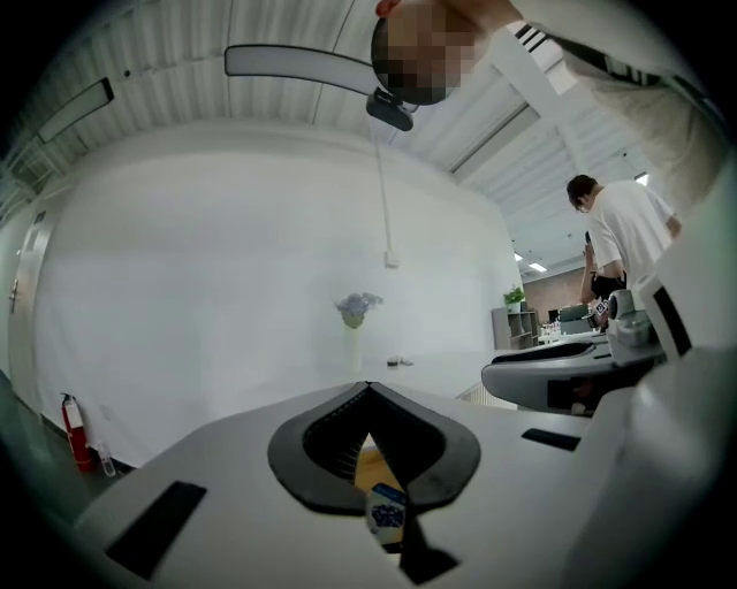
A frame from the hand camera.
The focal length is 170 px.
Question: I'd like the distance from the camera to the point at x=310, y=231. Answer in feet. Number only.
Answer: 3.0

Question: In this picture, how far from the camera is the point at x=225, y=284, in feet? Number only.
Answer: 2.2

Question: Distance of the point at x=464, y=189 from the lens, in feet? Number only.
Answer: 5.7

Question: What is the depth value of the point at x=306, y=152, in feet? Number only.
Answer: 3.3

